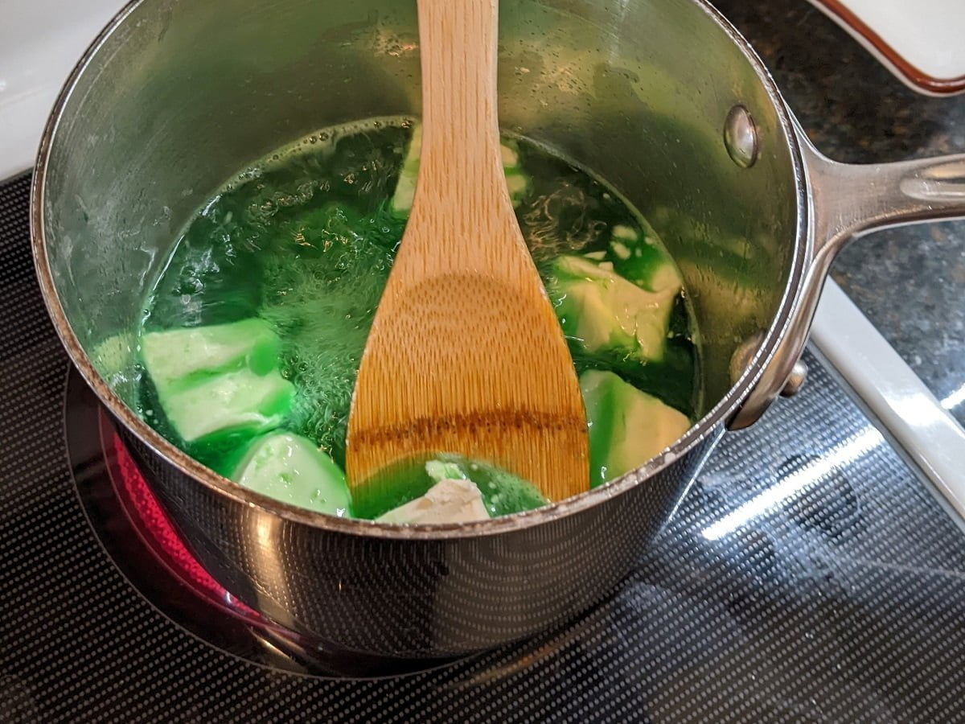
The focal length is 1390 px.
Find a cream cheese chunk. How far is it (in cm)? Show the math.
Location: (442, 505)
Edges: (376, 518), (482, 498)
Apparent size = √((482 - 376)² + (518 - 498)²) = 108 px
Physical size ≈ 2.5 cm
Depth = focal length · physical size / apparent size = 1390 · 2.5 / 108 = 32.2 cm
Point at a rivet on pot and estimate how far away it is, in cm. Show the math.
Location: (741, 137)
Edges: (737, 105), (745, 167)
Apparent size = √((745 - 737)² + (167 - 105)²) = 63 px
Physical size ≈ 1.5 cm
Depth = focal length · physical size / apparent size = 1390 · 1.5 / 63 = 33.1 cm
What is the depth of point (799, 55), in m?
0.44
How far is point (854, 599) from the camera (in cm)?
35.1
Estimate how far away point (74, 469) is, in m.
0.36
